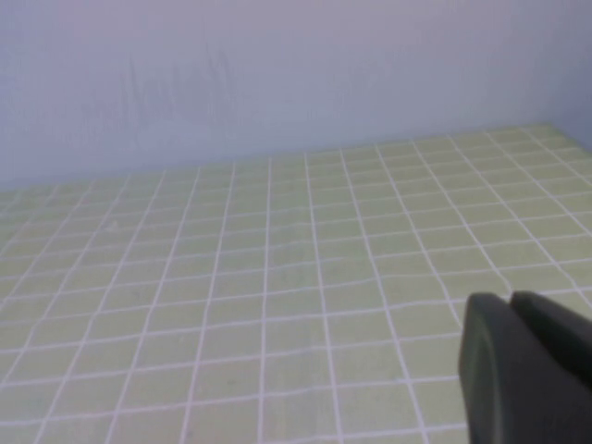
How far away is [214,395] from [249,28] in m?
0.513

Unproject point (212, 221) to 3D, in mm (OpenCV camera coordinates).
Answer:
(-98, -15, 670)

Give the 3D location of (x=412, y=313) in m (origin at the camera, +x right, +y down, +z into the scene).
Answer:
(0.093, 0.063, 0.445)

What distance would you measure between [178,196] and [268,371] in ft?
1.351

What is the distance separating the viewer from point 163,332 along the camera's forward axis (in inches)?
18.60

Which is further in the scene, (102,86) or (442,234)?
(102,86)

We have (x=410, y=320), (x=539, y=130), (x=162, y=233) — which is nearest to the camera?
(x=410, y=320)

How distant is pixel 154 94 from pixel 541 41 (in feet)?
1.741

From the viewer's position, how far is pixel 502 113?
2.681ft

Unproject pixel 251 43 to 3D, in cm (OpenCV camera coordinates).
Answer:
(-5.7, -25.3, 74.5)

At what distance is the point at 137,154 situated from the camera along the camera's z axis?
81.9cm

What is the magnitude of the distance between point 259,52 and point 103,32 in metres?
0.201

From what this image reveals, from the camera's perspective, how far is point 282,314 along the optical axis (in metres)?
0.471

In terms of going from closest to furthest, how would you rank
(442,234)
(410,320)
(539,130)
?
(410,320)
(442,234)
(539,130)

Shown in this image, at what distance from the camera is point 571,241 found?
0.511 metres

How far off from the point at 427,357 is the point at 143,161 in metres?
0.566

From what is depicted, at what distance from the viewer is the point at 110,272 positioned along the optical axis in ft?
1.929

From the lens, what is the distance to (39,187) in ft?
2.814

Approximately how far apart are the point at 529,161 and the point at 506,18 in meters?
0.200

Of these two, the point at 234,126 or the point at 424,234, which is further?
the point at 234,126

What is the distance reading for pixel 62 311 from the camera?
530mm

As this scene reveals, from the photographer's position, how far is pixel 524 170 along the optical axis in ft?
2.212

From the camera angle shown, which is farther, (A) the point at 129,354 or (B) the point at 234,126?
(B) the point at 234,126
